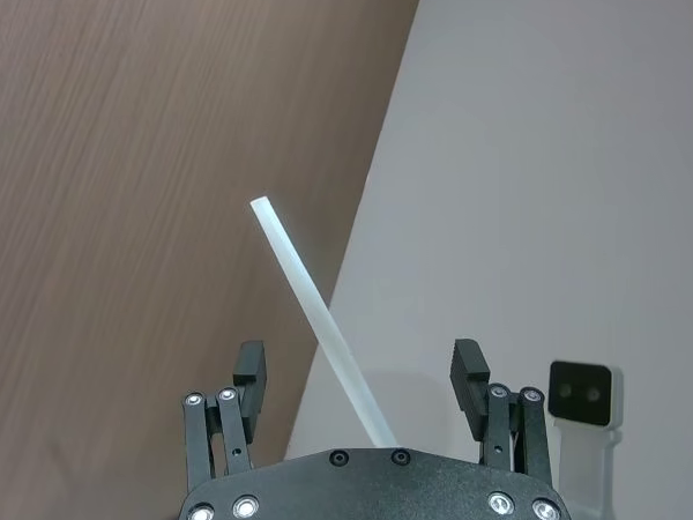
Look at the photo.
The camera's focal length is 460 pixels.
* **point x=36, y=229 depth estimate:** 35 cm.
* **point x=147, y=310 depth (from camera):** 48 cm.
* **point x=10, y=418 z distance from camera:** 37 cm.
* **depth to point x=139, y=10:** 39 cm.
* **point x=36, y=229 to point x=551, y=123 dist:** 75 cm.
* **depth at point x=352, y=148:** 82 cm.
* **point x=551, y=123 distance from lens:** 77 cm.
